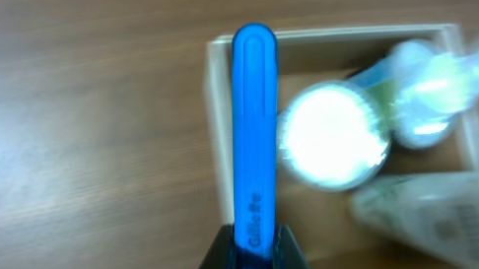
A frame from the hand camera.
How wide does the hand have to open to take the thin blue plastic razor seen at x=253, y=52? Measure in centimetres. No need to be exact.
1 cm
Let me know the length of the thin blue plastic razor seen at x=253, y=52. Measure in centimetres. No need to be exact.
6 cm
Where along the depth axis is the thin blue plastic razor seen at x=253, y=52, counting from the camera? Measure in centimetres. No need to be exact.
8 cm
